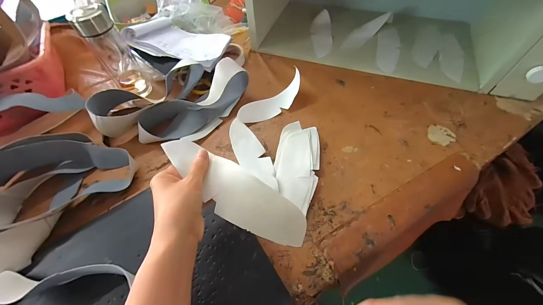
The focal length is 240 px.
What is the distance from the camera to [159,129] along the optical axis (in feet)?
1.665

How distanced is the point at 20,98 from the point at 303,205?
1.843 ft

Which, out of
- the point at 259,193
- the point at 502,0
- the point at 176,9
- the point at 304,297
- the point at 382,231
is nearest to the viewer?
the point at 259,193

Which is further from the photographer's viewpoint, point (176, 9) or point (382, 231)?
point (176, 9)

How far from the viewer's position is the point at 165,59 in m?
0.563

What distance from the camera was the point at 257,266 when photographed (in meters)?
0.351

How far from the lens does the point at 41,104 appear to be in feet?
1.563

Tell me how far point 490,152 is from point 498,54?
0.702 feet

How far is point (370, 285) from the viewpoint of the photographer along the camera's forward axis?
37.39 inches

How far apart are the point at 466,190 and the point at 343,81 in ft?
1.128

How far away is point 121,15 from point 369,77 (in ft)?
2.512

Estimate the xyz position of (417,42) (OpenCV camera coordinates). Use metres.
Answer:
(0.382, -0.288, 0.615)

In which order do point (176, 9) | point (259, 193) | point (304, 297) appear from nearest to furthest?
point (259, 193) < point (304, 297) < point (176, 9)

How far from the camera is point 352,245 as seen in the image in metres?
0.376

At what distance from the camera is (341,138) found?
0.493 metres

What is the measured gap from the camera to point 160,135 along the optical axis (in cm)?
51.3

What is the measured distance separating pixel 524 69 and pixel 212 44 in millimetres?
669

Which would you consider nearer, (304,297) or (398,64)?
(304,297)

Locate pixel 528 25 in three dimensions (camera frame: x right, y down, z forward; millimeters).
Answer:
(468, -232, 430)

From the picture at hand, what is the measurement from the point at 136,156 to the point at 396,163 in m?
0.524

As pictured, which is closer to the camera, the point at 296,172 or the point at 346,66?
the point at 296,172

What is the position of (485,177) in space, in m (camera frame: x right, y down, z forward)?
(0.833, 0.098, 0.917)

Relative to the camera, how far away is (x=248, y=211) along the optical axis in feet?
0.997
